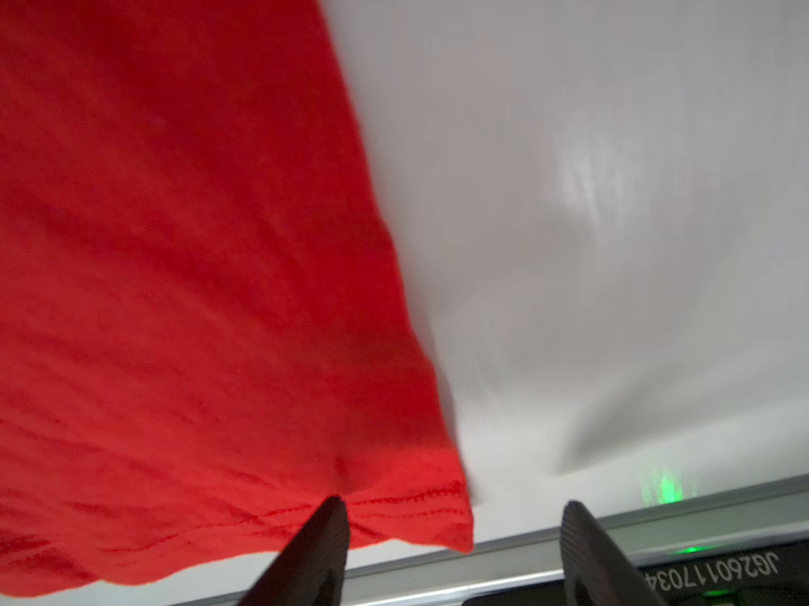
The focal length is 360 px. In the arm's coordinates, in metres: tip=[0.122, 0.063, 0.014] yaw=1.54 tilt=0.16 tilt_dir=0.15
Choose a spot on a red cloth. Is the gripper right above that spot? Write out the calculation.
Red cloth: at (180, 374)
Going straight down, the gripper lands at: (447, 480)
Gap right in the image ≈ -0.058 m
Gap up in the image ≈ 0.041 m
Image right, in the arm's axes = (cos(yaw), sin(yaw)) = (cos(1.54), sin(1.54)) = (0.031, 1.000)
Image up, in the arm's axes = (-sin(yaw), cos(yaw)) = (-1.000, 0.031)
Move = gap right × image right + gap up × image up = -0.058 × (0.031, 1.000) + 0.041 × (-1.000, 0.031) = (-0.043, -0.057) m
Target = tip + move = (0.122, 0.063) + (-0.043, -0.057) = (0.079, 0.006) m
Distance to move = √((-0.043)² + (-0.057)²) = 0.071 m
Lined up (within 0.02 m)? 0.071 ≥ 0.02, so no
